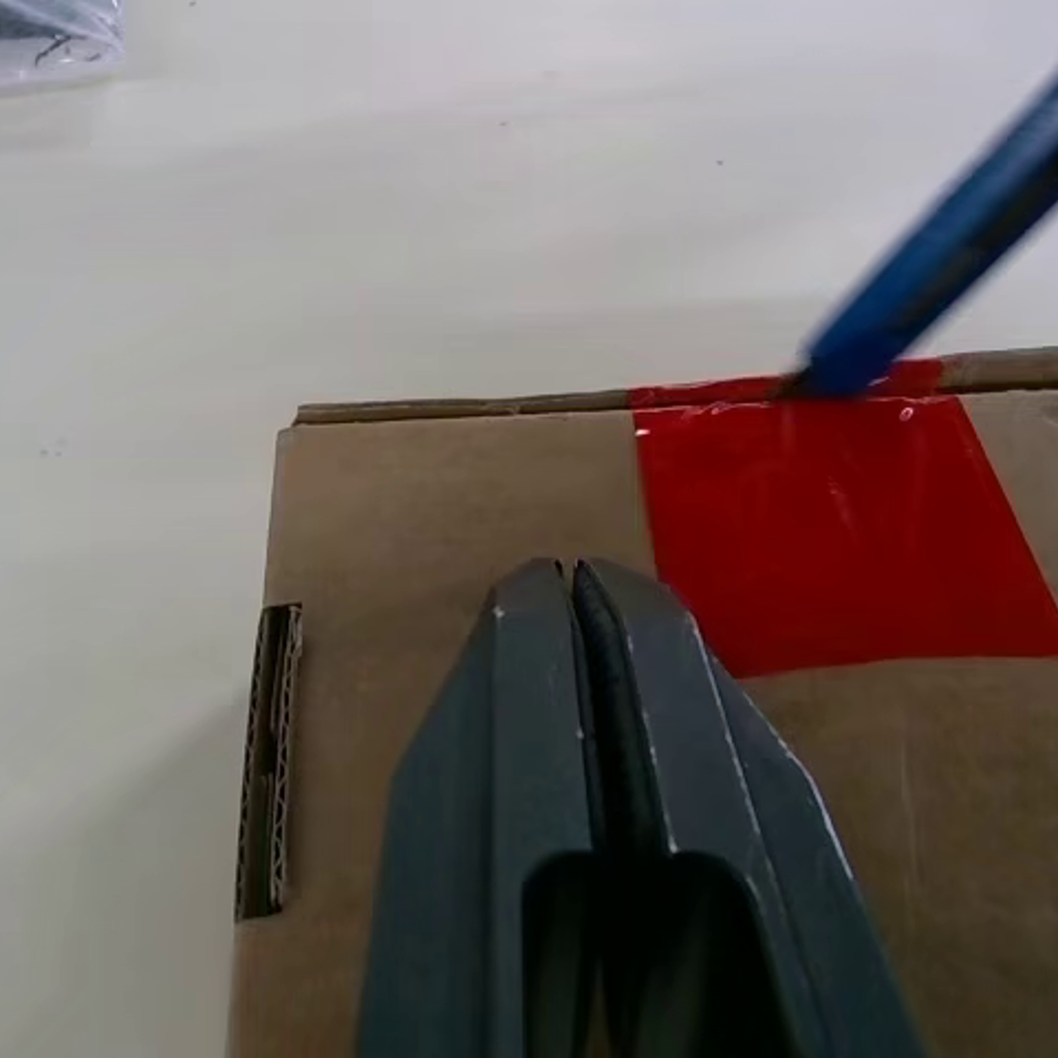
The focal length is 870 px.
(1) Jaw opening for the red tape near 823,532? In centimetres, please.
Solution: roughly 4.7 cm
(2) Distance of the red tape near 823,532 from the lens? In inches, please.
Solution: roughly 4.4 in
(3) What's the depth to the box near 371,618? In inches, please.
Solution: roughly 4.1 in
